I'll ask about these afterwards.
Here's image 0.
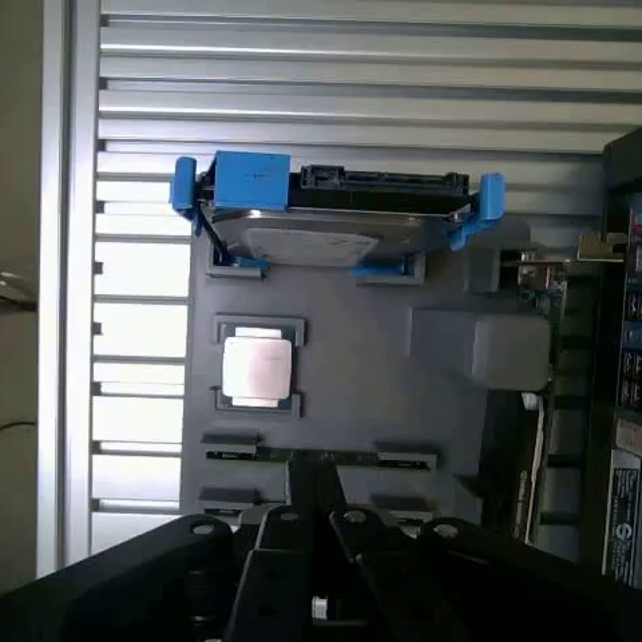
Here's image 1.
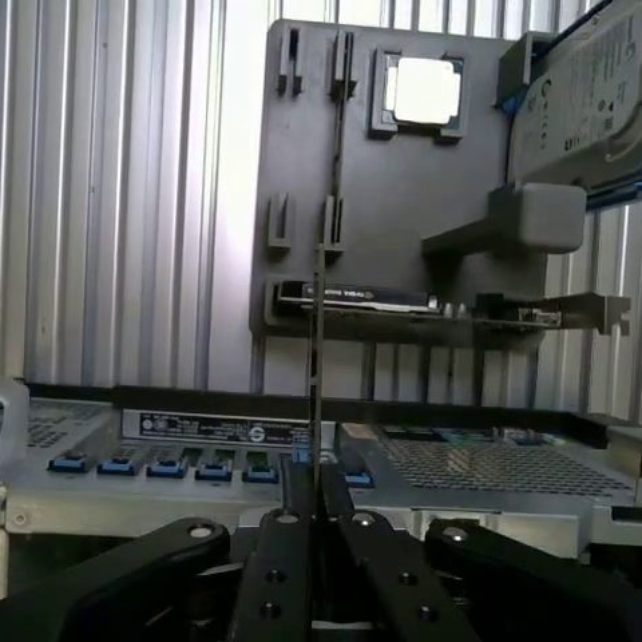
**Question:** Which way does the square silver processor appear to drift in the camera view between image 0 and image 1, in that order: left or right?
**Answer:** Right

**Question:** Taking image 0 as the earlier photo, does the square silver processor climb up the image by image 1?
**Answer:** Yes

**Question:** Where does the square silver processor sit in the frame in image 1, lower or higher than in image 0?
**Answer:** Higher

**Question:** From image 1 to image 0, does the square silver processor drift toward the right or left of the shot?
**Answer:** Left

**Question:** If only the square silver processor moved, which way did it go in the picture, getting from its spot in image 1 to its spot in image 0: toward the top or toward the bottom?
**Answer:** Toward the bottom

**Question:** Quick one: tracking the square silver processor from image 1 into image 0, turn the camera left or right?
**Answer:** Left

